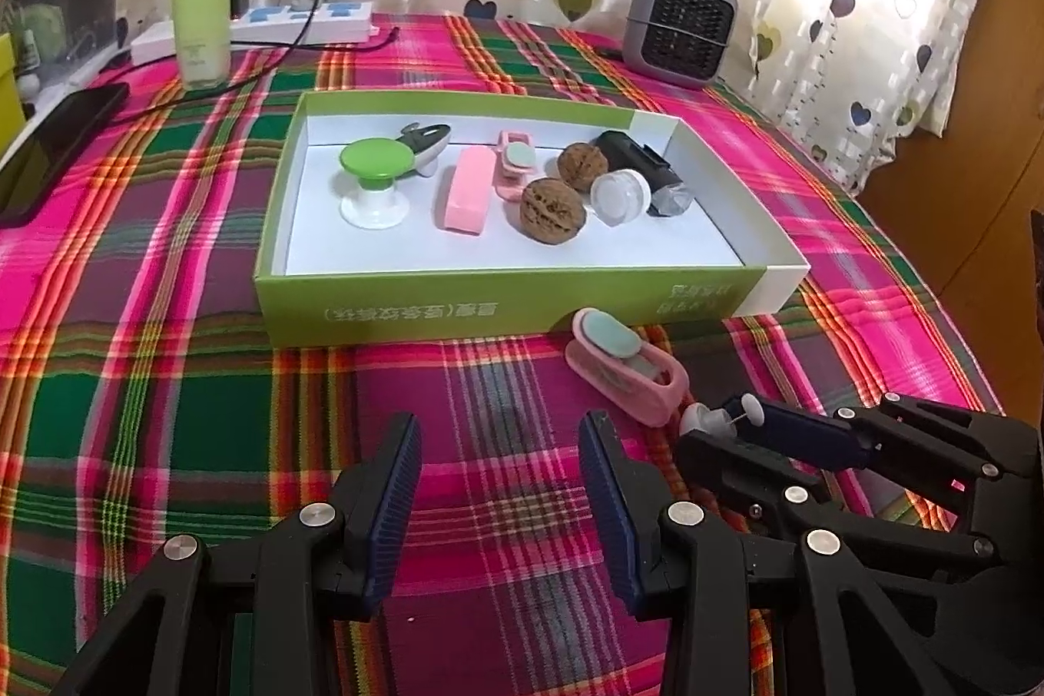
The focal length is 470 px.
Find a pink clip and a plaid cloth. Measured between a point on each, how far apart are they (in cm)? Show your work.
Pink clip: at (646, 382), depth ≈ 15.3 cm
Plaid cloth: at (475, 669), depth ≈ 10.1 cm
Offset in the image plane ≈ 9.3 cm
Depth offset = 15.3 - 10.1 = 5.2 cm
Distance = √(offset in the image plane² + depth offset²) = √(9.3² + 5.2²) = 10.7 cm
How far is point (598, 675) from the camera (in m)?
0.103
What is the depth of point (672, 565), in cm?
6.7
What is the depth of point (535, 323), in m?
0.175
